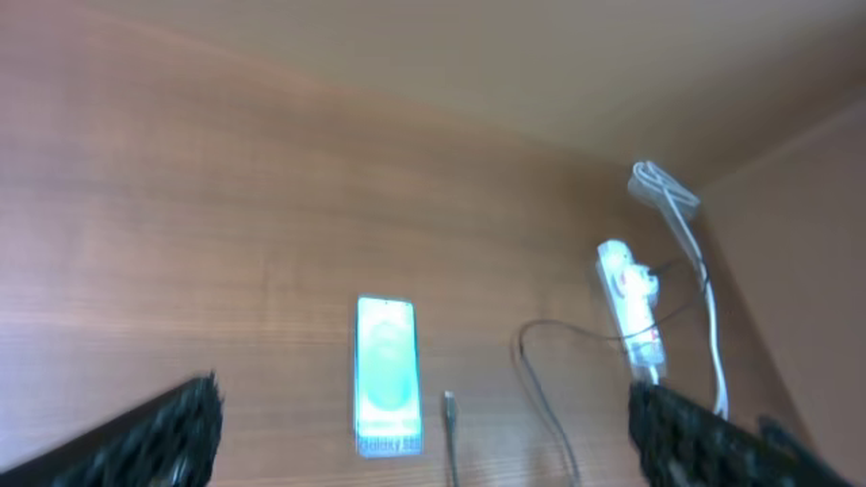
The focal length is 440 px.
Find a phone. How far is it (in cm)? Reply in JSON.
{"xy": [389, 425], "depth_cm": 43.8}
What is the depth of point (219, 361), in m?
0.40
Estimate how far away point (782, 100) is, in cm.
80.4
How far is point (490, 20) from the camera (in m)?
0.58
